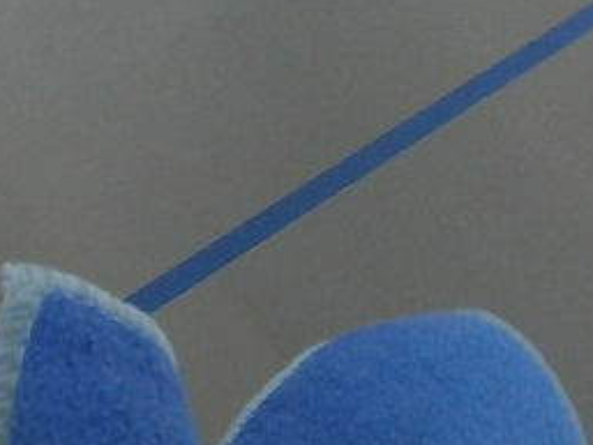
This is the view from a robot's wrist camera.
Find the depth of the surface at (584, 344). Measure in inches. About 17.3 inches from the camera.
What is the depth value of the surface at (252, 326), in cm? It's about 40.2 centimetres away.
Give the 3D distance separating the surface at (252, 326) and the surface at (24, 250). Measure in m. About 0.089 metres, straight-line.
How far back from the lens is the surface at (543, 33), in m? The surface at (543, 33) sits about 0.495 metres away.
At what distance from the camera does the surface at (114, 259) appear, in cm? About 39.6 centimetres.
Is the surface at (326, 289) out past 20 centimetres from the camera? yes
